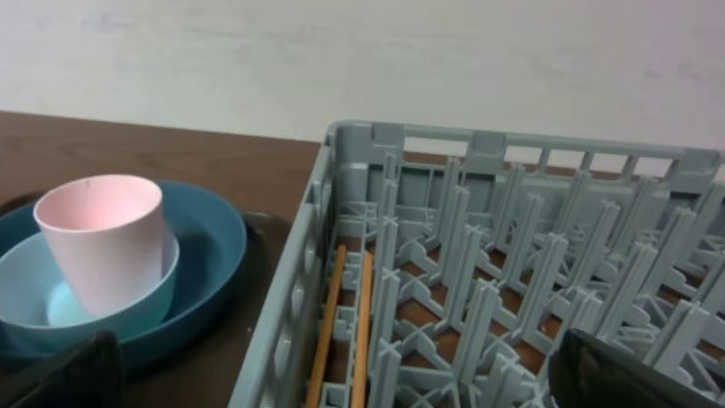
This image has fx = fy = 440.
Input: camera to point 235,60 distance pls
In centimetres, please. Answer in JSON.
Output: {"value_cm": 57.5}
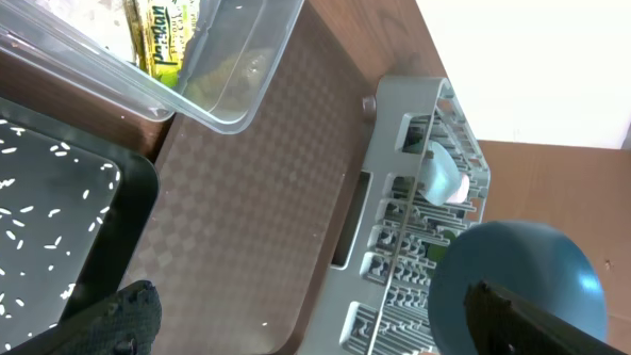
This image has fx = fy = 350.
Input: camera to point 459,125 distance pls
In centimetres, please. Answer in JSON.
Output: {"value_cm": 63.0}
